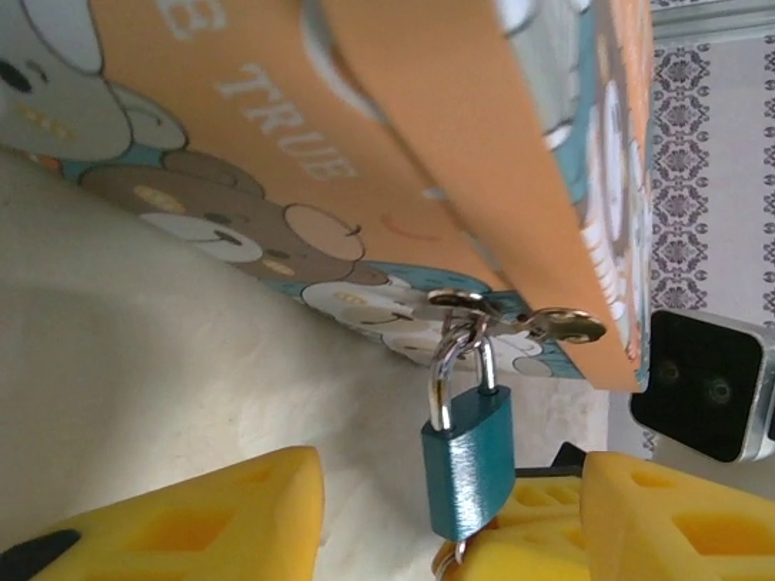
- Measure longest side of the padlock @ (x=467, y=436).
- End to end, the padlock @ (x=467, y=436) spans about 1.8 inches.
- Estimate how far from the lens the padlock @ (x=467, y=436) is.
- From the lens, the padlock @ (x=467, y=436) is about 4.5 inches away.
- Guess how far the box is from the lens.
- The camera sees the box at a depth of 1.8 inches.
